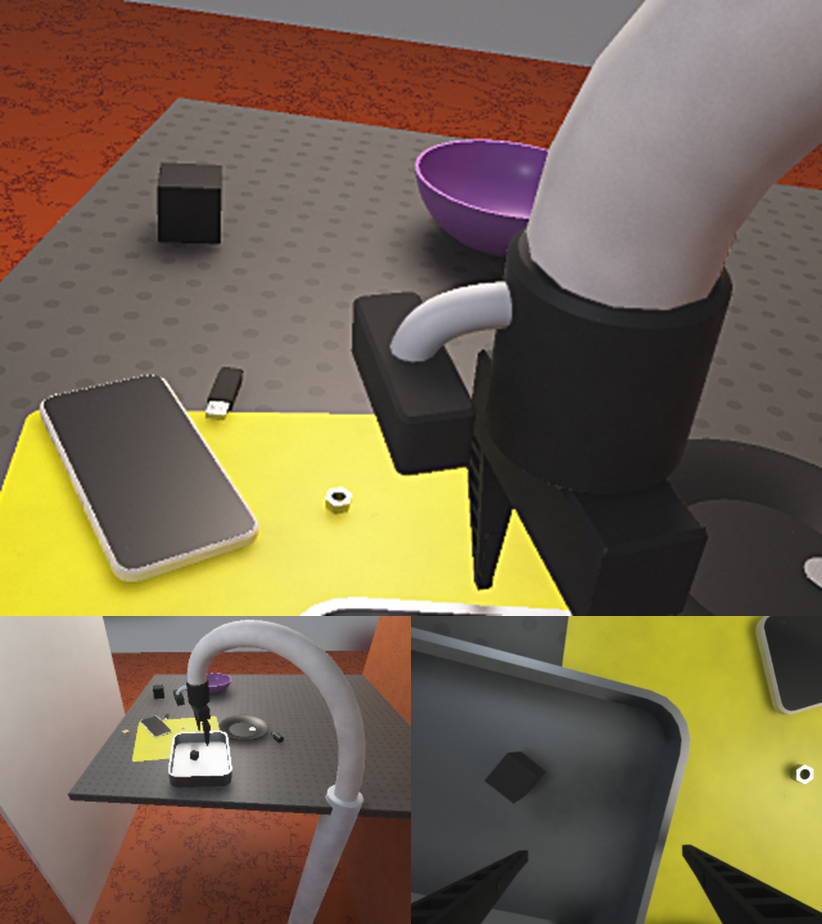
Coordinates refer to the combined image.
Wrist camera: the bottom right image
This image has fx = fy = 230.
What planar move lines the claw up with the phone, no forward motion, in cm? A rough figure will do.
right: 15 and up: 14
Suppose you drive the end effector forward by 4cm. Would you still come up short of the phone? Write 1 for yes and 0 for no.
0
